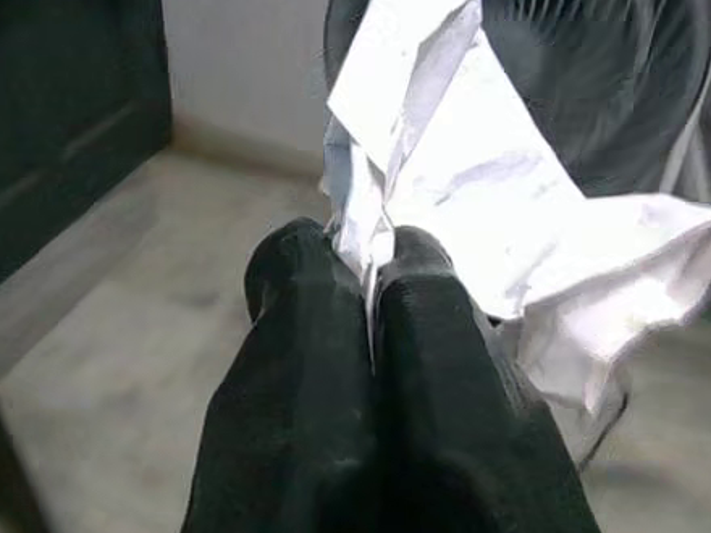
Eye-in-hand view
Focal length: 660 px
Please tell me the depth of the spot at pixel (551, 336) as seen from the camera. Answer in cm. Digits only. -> 12.3
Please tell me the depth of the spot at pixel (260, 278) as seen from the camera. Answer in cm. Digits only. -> 8.3
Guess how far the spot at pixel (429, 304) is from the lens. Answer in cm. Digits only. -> 7.3
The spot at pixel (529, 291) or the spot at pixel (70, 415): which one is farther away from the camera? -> spot at pixel (70, 415)
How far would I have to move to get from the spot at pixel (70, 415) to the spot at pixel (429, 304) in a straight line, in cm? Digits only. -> 100.6
